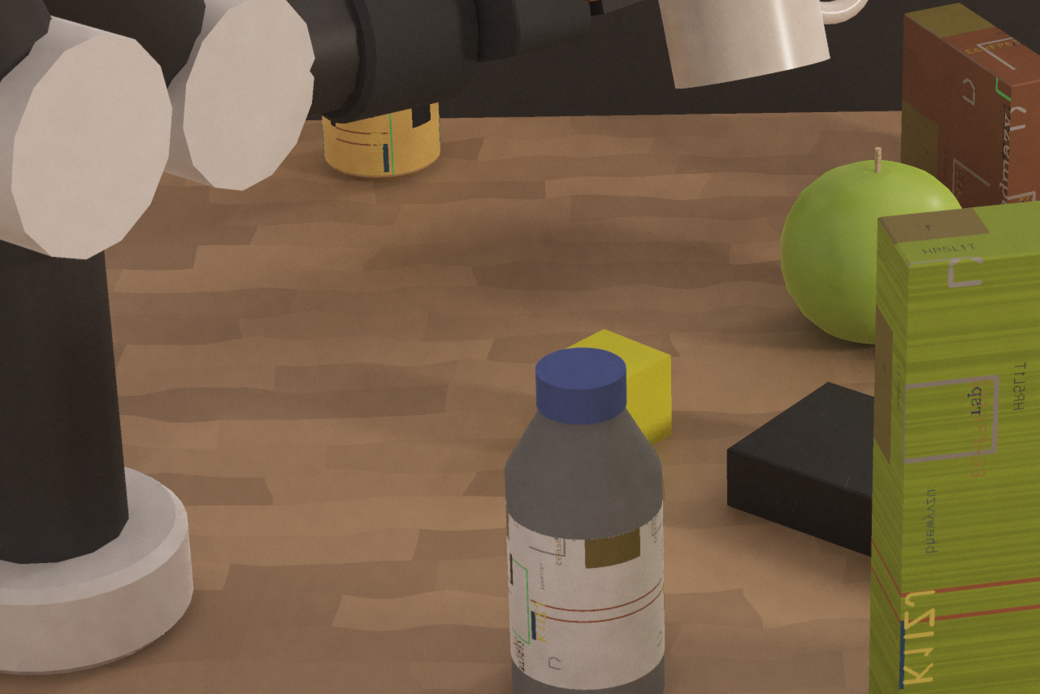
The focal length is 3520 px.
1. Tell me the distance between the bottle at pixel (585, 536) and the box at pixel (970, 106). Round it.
My estimate is 0.4 m.
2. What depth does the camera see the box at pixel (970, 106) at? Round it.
It's about 1.5 m away.
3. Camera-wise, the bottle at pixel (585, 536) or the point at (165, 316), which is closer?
The bottle at pixel (585, 536) is closest.
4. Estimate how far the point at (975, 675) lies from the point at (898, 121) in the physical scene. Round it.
I'd say 0.5 m.
